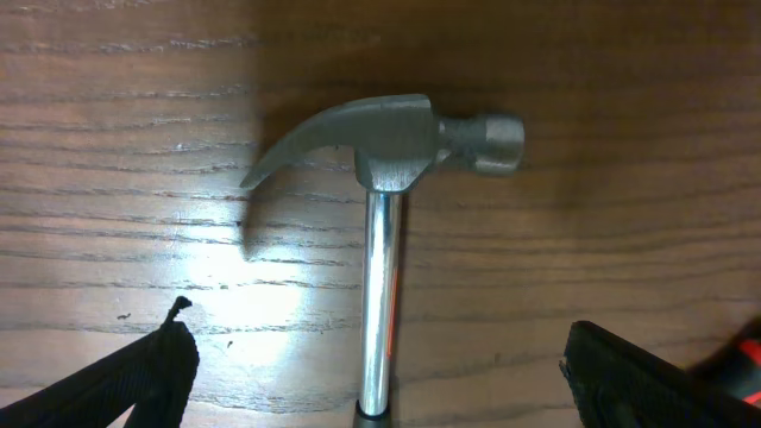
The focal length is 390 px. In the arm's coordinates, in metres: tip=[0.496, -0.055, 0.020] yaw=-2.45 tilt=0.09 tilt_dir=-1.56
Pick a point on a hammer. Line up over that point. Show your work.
Hammer: at (406, 140)
Spot straight below the gripper: (372, 302)
Offset right in the image: about 0.008 m
Offset up in the image: about 0.049 m
Image right, in the arm's axes = (cos(yaw), sin(yaw)) = (cos(-2.45), sin(-2.45)) = (-0.770, -0.638)
Image up, in the arm's axes = (-sin(yaw), cos(yaw)) = (0.638, -0.770)
Move = offset right * image right + offset up * image up = 0.008 * (-0.770, -0.638) + 0.049 * (0.638, -0.770) = (0.025, -0.043) m
Goal = tip + move = (0.496, -0.055) + (0.025, -0.043) = (0.521, -0.098) m
Length of the move = sqrt(0.025^2 + (-0.043)^2) = 0.050 m
Lined up before the move (within 0.02 m)? 0.050 >= 0.02, so no
